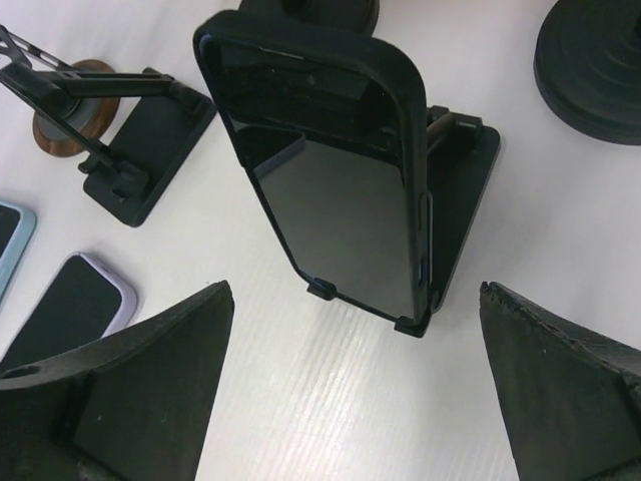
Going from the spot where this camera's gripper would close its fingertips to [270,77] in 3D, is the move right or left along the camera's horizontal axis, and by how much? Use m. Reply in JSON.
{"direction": "left", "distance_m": 0.026}

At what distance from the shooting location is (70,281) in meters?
0.33

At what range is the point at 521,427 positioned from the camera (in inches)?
4.20

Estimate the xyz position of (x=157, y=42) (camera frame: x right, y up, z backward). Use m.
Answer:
(-0.140, 0.171, -0.387)

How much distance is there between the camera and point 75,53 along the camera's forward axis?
42.7cm

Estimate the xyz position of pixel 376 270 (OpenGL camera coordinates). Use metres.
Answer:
(0.025, -0.013, -0.189)

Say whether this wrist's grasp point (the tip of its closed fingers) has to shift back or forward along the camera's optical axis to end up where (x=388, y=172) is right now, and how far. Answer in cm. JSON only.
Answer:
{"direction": "back", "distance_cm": 1.8}

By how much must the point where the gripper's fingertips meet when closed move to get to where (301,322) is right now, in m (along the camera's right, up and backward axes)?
(-0.023, -0.032, -0.115)

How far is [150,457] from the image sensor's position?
95 mm

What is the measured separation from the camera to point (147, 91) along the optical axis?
0.32m

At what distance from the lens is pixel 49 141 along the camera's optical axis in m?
0.39

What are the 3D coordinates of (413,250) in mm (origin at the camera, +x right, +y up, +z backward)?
(35, -4, -159)

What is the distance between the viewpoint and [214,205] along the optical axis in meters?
0.31

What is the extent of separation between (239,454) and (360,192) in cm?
18.9

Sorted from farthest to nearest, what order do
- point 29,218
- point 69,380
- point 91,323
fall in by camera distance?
point 29,218, point 91,323, point 69,380

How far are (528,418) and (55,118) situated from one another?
28.1 centimetres

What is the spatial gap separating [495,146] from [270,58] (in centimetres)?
16.6

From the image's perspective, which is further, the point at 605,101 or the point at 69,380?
the point at 605,101

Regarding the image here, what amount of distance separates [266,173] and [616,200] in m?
0.18

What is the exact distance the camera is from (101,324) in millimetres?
310

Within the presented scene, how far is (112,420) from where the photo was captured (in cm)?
8.1

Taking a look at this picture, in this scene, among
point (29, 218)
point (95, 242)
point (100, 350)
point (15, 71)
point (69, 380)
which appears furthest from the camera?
point (29, 218)

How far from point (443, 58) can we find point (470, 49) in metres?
0.02

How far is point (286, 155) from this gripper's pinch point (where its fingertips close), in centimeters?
5.2

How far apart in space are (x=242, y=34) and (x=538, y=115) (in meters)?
0.19

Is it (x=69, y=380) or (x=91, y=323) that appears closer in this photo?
(x=69, y=380)
